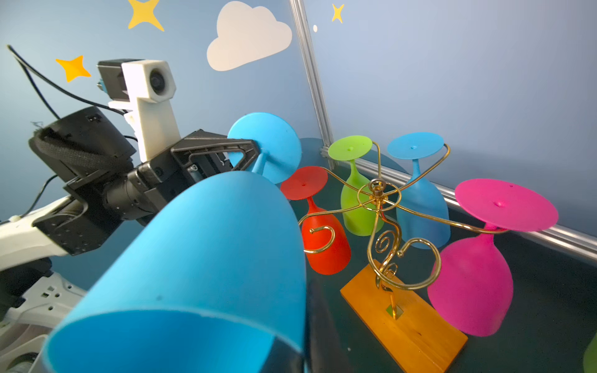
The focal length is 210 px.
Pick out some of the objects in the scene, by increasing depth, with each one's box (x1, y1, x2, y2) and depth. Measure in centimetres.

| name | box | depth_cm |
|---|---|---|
| pink plastic goblet | [428, 179, 558, 337] | 24.5 |
| red plastic goblet | [280, 166, 351, 275] | 32.6 |
| green plastic goblet | [328, 136, 383, 236] | 40.2 |

